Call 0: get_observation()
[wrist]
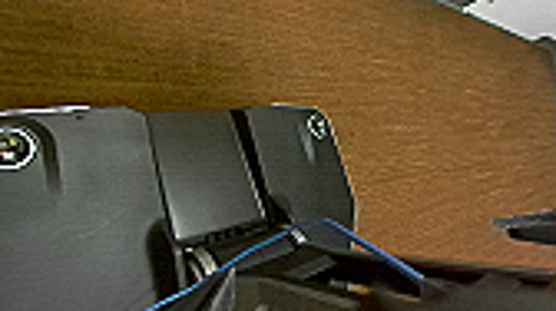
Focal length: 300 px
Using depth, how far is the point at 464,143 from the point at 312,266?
~1494 mm

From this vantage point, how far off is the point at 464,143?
~1540 mm

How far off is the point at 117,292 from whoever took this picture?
~411 mm

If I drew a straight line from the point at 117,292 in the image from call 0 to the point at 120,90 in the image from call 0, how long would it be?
~504 mm

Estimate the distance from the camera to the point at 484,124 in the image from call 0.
~1712 mm

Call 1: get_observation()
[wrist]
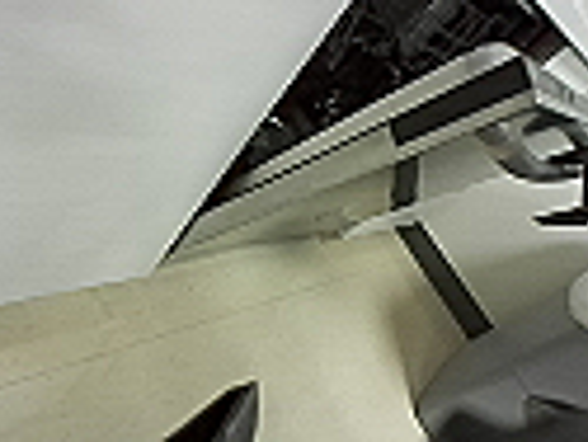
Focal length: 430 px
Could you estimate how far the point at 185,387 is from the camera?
~876 mm

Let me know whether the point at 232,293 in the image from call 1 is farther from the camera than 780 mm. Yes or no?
yes

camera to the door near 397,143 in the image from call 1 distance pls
~485 mm

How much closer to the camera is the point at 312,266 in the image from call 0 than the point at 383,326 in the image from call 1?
951 mm

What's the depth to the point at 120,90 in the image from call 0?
~737 mm

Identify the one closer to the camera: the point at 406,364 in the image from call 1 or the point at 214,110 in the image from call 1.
the point at 214,110 in the image from call 1

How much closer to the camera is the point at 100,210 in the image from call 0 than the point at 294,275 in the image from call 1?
810 mm

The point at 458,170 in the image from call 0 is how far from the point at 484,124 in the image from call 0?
~474 mm

